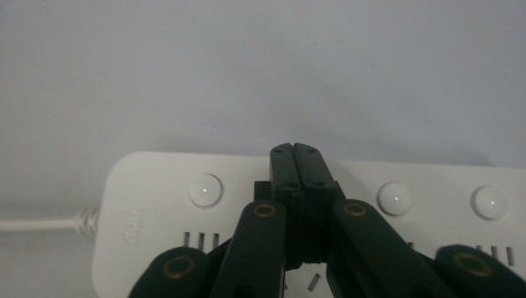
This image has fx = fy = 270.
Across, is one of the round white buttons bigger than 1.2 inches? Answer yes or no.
no
